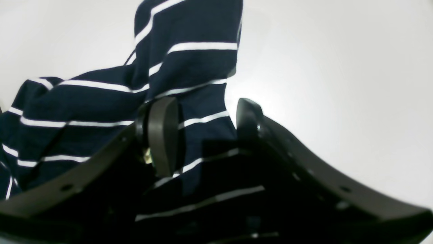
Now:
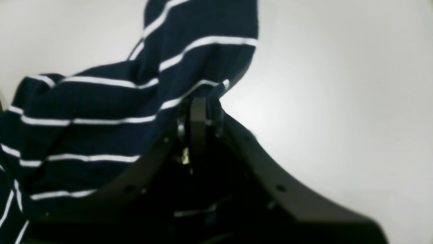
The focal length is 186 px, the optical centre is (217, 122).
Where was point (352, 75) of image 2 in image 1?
[341, 61]
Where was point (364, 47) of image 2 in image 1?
[351, 32]
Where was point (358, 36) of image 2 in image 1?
[345, 21]
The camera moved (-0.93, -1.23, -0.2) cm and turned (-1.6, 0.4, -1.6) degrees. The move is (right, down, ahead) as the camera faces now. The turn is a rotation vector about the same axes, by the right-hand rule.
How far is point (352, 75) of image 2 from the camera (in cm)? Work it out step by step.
Same point in image 1: (341, 61)
Lens distortion: small
With the camera's turn undone = (341, 61) rotated by (1.6, -0.4, 1.6) degrees = (342, 59)
Shift in y = 59 - 75 = -16 px
Pixels from centre = 59 - 122 = -63 px
Depth = (focal length * move down - pixels from centre * move ahead) / shift = (186 * (-1.23) - (-63) * (-0.2)) / (-16) = (-228.78 - 12.6) / (-16) = -241.38 / (-16) = 15.1 cm
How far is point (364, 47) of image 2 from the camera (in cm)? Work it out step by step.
Same point in image 1: (351, 32)
Lens distortion: small
With the camera's turn undone = (351, 32) rotated by (1.6, -0.4, 1.6) degrees = (353, 30)
Shift in y = 30 - 47 = -17 px
Pixels from centre = 30 - 122 = -92 px
Depth = (focal length * move down - pixels from centre * move ahead) / shift = (186 * (-1.23) - (-92) * (-0.2)) / (-17) = (-228.78 - 18.4) / (-17) = -247.18 / (-17) = 14.5 cm
